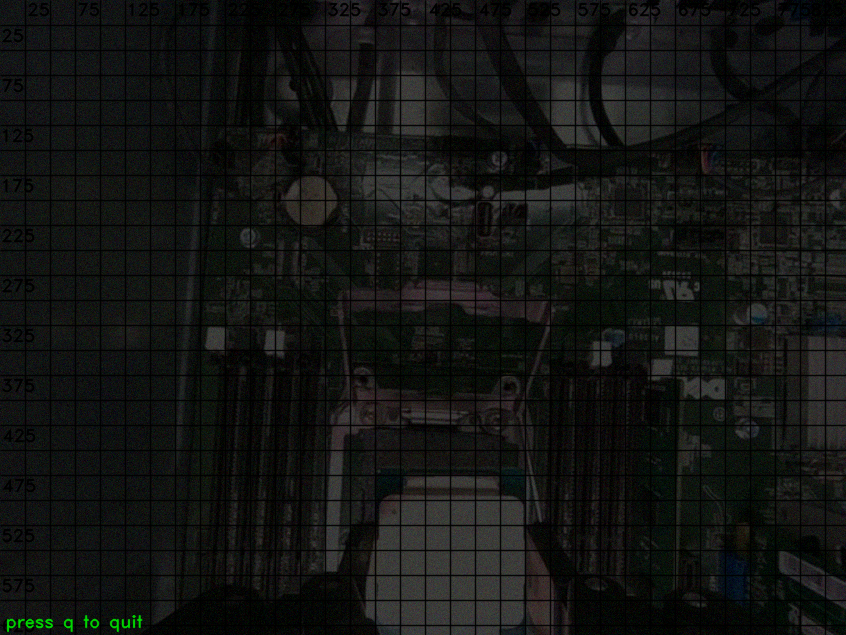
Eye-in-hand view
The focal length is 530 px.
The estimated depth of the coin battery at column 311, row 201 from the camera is 197 mm.
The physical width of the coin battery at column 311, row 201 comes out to 19 mm.
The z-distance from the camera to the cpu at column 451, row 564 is 150 mm.
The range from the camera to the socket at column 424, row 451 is 195 mm.
